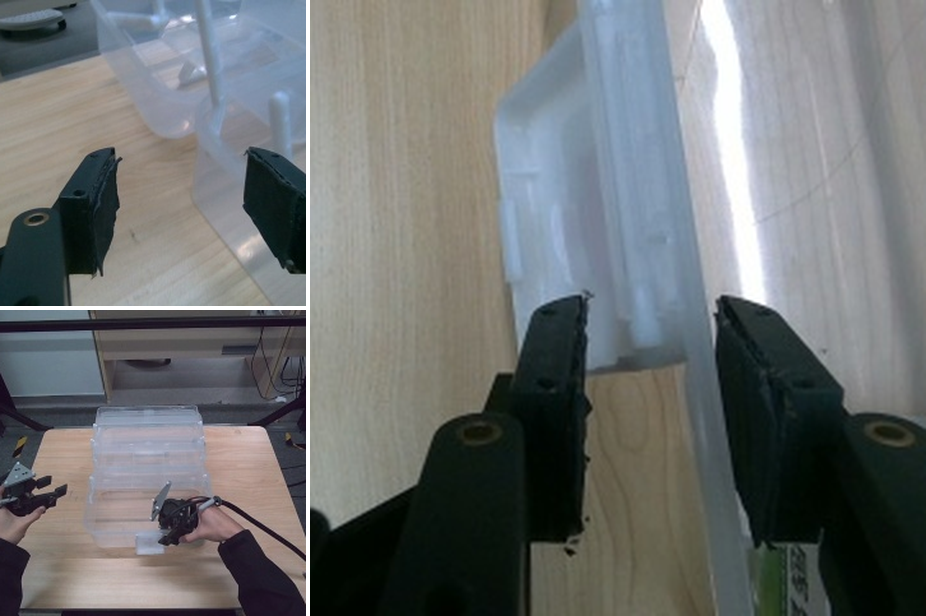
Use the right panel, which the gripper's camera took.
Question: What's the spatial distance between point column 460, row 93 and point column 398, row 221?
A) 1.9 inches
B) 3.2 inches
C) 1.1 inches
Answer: A

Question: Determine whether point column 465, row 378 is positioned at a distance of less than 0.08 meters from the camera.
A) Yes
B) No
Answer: B

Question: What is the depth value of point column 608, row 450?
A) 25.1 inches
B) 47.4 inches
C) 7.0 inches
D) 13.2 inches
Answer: C

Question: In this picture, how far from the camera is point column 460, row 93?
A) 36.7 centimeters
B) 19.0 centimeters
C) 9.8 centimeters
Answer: B

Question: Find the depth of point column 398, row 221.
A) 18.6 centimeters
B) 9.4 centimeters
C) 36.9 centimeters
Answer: A

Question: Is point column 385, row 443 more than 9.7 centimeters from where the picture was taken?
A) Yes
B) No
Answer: A

